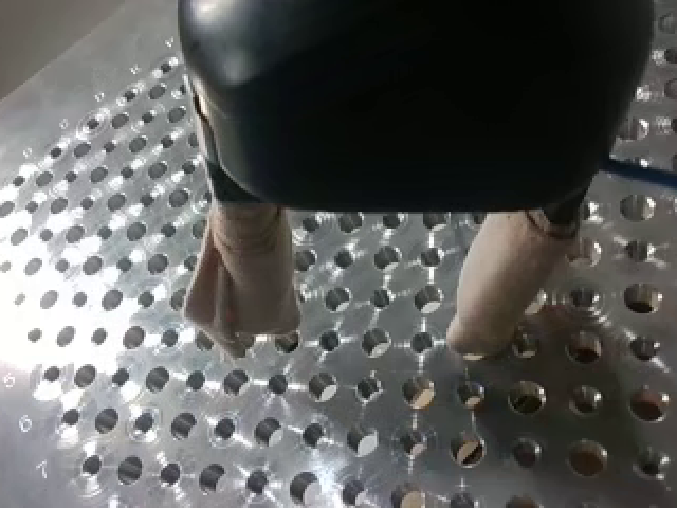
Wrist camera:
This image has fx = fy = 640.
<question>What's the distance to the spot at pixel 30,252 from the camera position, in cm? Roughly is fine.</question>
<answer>25</answer>
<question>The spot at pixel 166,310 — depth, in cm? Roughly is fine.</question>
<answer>21</answer>
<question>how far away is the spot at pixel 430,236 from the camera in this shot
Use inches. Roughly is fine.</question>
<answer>8</answer>
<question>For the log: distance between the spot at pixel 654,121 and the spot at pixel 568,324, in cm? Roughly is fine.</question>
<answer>7</answer>
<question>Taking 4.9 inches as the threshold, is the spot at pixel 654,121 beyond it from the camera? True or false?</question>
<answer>true</answer>
